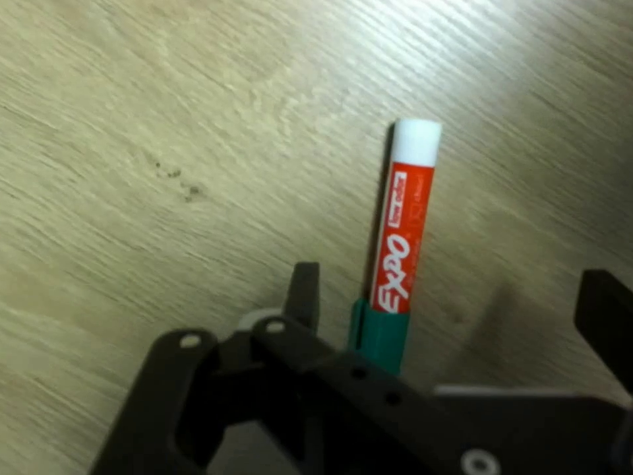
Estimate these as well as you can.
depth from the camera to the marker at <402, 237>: 7.7 inches
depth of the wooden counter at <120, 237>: 8.6 inches
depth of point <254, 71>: 7.9 inches
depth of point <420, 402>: 3.3 inches
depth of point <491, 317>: 8.5 inches
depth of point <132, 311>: 8.9 inches
